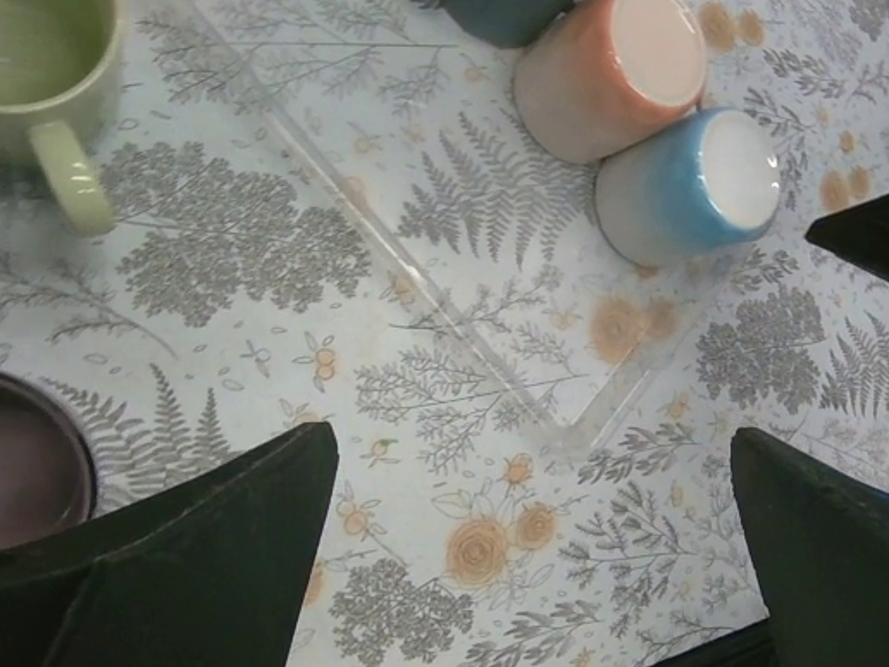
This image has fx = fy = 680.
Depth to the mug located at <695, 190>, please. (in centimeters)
38.9 cm

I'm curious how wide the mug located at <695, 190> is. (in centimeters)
7.8 cm

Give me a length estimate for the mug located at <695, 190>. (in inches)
4.6 in

